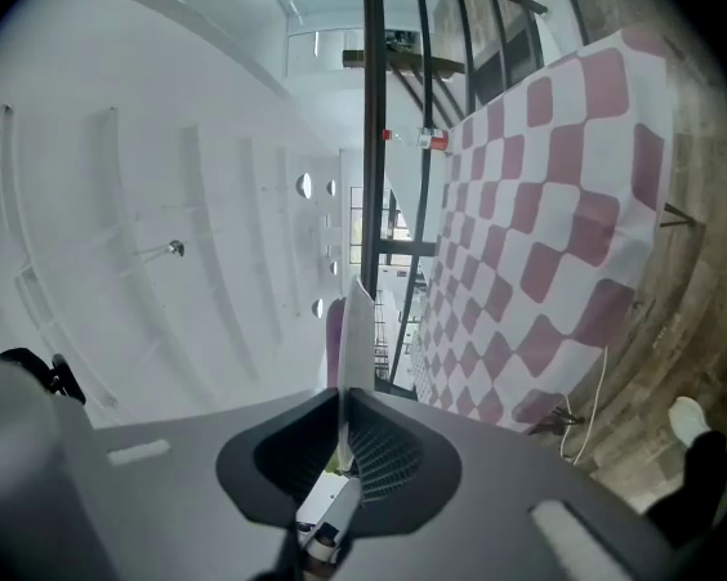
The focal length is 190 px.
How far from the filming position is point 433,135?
1.670ft

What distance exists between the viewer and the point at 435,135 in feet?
1.67

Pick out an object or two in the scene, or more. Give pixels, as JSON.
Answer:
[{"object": "plate", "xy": [352, 345]}]

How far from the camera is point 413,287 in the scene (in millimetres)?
968

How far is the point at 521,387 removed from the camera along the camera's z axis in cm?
26.7
